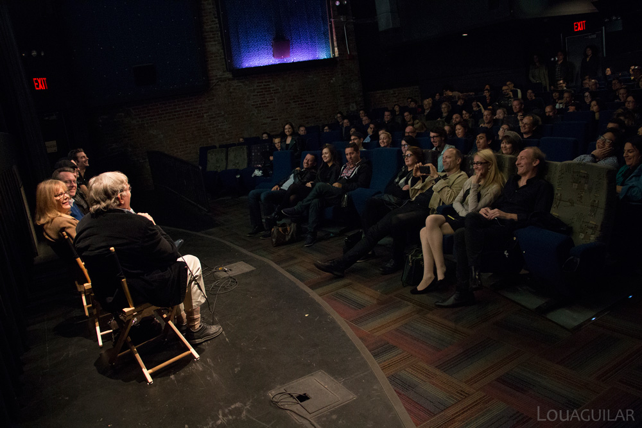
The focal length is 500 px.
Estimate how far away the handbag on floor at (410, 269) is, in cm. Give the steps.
Edges: (417, 247), (411, 286)
True size ≈ 30.0 cm
Size in pixels = √((417 − 411)² + (286 − 247)²) = 39 px
Distance = focal length × true size ÷ size in pixels = 500 × 30.0 ÷ 39 = 384.6 cm
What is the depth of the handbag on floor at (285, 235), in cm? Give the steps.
Edges: (270, 236), (297, 236)
True size ≈ 28.7 cm
Size in pixels = 297 − 270 = 27 px
Distance = focal length × true size ÷ size in pixels = 500 × 28.7 ÷ 27 = 531.5 cm
